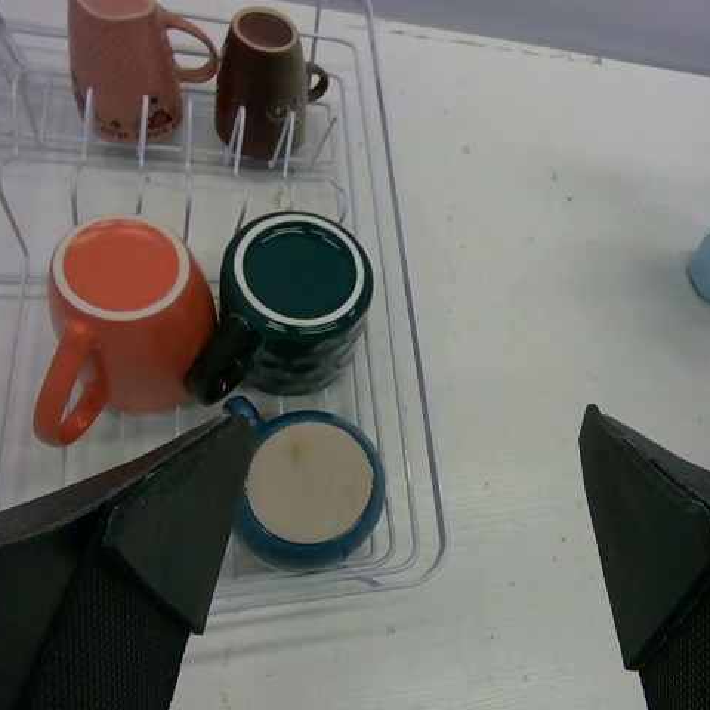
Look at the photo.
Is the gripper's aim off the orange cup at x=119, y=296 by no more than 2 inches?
No

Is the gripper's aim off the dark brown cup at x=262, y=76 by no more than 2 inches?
No

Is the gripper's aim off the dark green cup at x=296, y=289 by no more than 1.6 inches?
No

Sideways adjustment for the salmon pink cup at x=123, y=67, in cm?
left 18.8

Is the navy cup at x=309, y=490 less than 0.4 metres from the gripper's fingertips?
Yes

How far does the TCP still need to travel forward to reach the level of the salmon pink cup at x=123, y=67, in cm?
29.3

